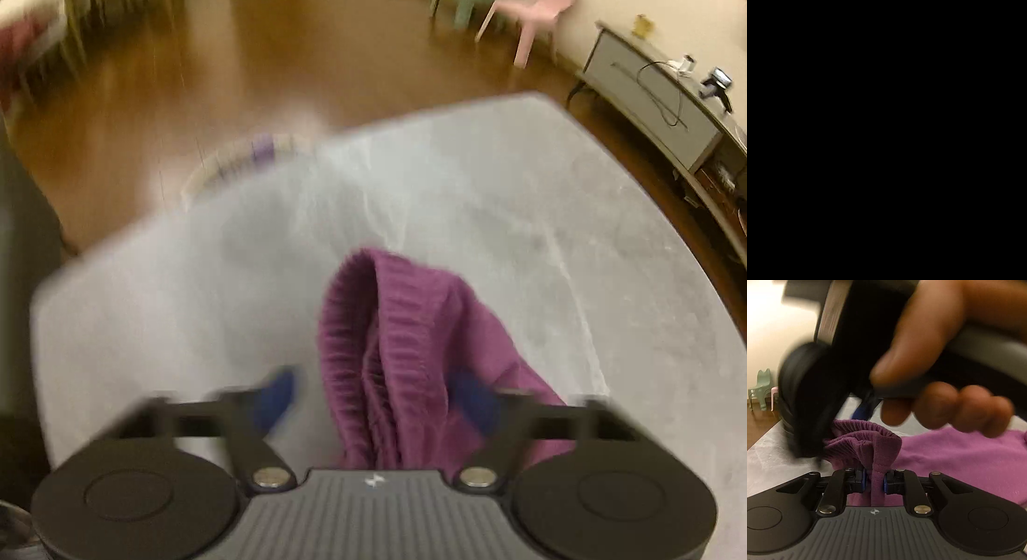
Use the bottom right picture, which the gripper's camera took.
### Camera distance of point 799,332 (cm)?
approximately 154.7 centimetres

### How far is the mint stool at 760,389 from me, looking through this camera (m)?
approximately 1.571 metres

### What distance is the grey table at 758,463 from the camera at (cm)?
approximately 22.5 centimetres

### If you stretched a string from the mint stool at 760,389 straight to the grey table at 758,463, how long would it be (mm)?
approximately 1975 millimetres

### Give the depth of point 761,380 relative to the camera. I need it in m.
approximately 1.680 metres

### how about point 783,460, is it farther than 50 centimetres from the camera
no

